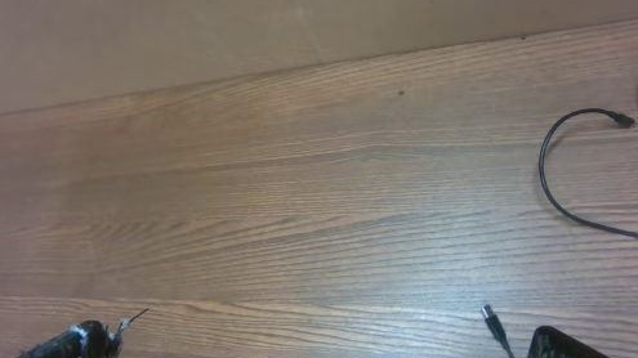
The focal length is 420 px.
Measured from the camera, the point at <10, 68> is 75.9 centimetres away.
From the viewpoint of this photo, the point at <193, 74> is 73.4 centimetres away.
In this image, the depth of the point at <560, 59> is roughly 55.9 centimetres.
